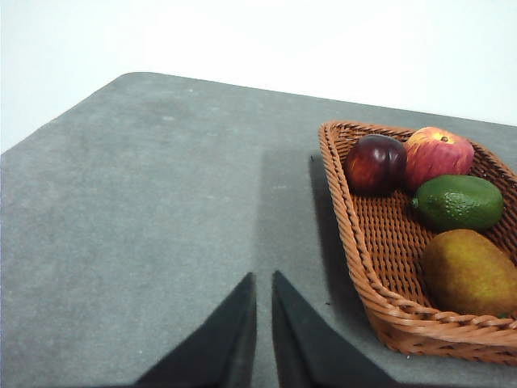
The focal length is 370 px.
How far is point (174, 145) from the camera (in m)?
0.458
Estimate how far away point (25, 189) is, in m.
0.341
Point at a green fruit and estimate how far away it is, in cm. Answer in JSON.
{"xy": [458, 201], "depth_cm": 32.9}
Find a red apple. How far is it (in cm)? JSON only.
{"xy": [436, 155], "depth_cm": 36.8}
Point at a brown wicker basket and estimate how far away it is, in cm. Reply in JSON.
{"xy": [380, 303], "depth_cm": 20.0}
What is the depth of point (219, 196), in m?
0.377
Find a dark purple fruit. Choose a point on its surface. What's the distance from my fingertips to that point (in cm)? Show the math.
Where the fingertips would meet: at (267, 282), depth ≈ 12.3 cm
Dark purple fruit: at (375, 164), depth ≈ 36.4 cm
Ahead = object depth - fingertip depth = 36.4 - 12.3 = 24.1 cm
Right of the fingertips ≈ 10.8 cm
Down from the fingertips ≈ -5.9 cm
Straight-line distance = sqrt(ahead^2 + right^2 + down^2) = sqrt(24.1^2 + 10.8^2 + (-5.9)^2) = 27.1 cm
